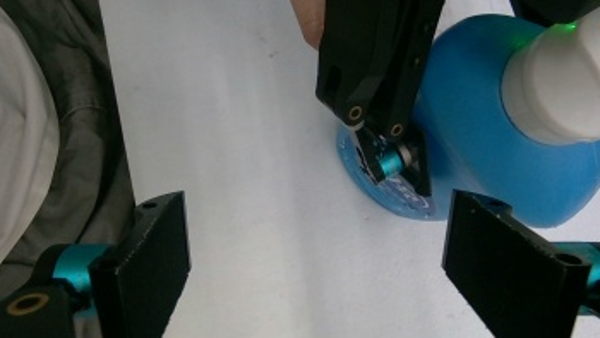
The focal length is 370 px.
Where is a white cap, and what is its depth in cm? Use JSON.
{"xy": [571, 79], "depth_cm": 10.3}
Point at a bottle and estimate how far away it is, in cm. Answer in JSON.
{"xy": [503, 155], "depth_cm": 13.2}
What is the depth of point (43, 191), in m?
0.306
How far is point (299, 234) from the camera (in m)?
0.280
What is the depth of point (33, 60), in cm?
30.5
